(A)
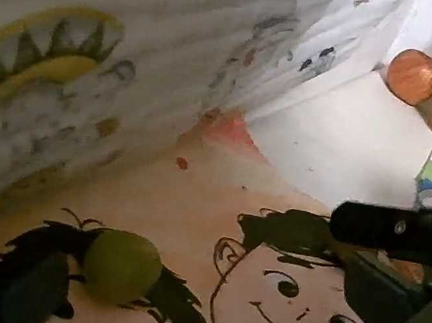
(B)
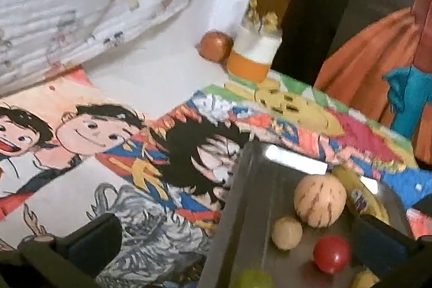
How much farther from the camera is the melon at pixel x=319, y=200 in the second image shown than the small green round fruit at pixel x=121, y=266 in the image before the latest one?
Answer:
0.176 m.
